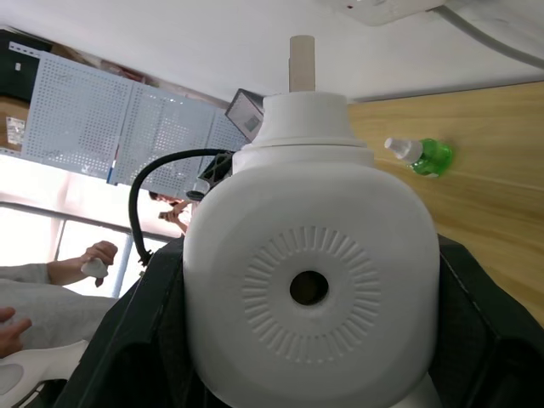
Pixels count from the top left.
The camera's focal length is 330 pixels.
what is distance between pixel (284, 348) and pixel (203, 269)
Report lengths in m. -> 0.024 m.
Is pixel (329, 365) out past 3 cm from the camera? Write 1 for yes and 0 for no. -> 1
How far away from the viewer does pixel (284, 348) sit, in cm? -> 7.2 cm.
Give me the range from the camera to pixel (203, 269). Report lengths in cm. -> 7.0 cm.
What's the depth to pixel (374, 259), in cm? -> 7.0 cm.
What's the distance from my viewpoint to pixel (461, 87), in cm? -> 43.8 cm.
